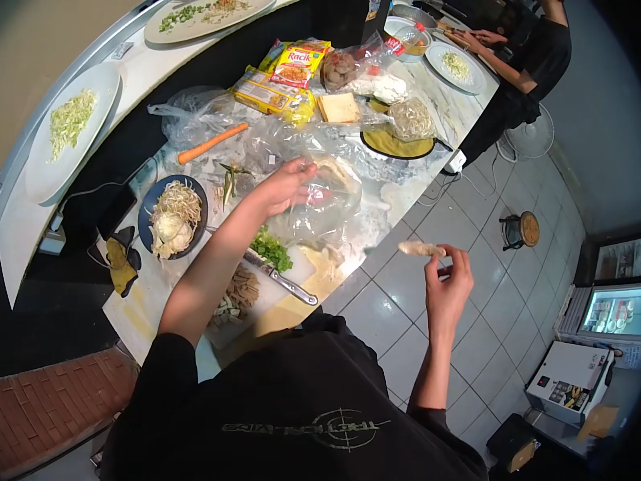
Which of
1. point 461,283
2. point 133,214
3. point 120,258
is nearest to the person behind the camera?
point 461,283

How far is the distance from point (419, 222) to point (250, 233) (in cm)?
131.5

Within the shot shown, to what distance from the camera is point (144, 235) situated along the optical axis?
47.4 cm

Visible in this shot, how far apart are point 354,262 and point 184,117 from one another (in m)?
0.518

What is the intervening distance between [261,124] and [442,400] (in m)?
0.715

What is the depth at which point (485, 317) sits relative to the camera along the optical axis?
55.99 inches

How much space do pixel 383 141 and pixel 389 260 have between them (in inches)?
37.85

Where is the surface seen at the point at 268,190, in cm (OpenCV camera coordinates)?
(-7.6, -7.4, 35.3)

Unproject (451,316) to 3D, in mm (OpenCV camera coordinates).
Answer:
(201, 113, 324)

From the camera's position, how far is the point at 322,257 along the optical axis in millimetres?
538

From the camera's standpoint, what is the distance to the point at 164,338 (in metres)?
0.266

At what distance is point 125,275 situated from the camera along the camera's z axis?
0.469 m

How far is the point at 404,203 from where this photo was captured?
0.565 meters

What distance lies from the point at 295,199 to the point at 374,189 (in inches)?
9.23

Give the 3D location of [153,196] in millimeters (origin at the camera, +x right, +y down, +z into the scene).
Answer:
(-398, -106, 487)

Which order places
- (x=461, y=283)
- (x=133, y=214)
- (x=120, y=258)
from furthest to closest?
(x=133, y=214), (x=120, y=258), (x=461, y=283)

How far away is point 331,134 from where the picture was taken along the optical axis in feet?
1.878

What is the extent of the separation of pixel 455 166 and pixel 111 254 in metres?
1.109

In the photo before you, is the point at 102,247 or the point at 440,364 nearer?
the point at 440,364

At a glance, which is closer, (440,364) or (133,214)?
(440,364)

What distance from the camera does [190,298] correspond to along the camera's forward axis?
0.290 meters

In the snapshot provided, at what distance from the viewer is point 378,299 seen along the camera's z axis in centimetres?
139.8
